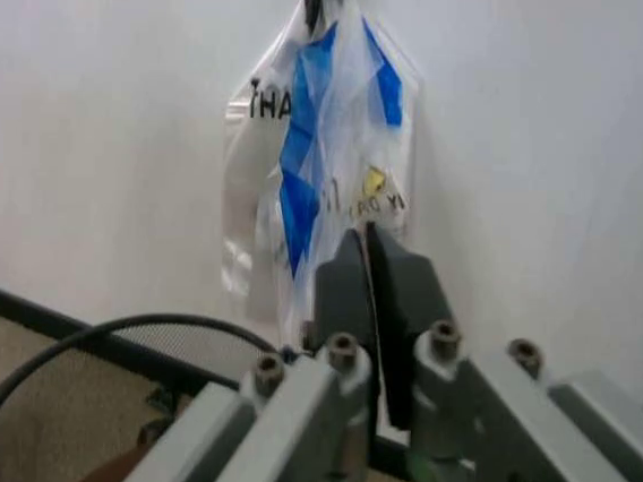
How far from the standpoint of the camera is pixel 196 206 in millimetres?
645

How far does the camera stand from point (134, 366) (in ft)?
2.443

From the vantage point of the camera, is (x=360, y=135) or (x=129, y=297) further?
(x=129, y=297)

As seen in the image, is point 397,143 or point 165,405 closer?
point 397,143

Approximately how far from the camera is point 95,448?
58.8 centimetres

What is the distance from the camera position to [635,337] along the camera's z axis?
485 mm

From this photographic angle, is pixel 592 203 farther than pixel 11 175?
No

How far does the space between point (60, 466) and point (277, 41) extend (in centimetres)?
58.6

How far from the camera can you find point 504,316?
52.8 cm

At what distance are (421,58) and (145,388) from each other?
26.21 inches

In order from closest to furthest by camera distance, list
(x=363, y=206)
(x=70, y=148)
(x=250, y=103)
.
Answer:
(x=363, y=206) → (x=250, y=103) → (x=70, y=148)

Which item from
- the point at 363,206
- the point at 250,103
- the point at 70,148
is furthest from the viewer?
the point at 70,148

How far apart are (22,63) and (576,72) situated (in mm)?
935

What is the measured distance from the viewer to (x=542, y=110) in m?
0.474

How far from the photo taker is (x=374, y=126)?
46.1cm

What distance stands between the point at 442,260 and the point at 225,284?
0.364 metres

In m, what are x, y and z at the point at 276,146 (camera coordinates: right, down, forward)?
(-0.068, -0.107, 0.560)

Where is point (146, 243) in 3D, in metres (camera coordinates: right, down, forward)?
(-0.328, 0.004, 0.689)

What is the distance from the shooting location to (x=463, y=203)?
520 millimetres

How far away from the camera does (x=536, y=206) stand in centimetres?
49.4

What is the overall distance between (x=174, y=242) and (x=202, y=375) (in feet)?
0.644

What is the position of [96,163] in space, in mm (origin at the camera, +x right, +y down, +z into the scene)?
(-424, -109, 693)

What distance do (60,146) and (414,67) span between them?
66.8 cm
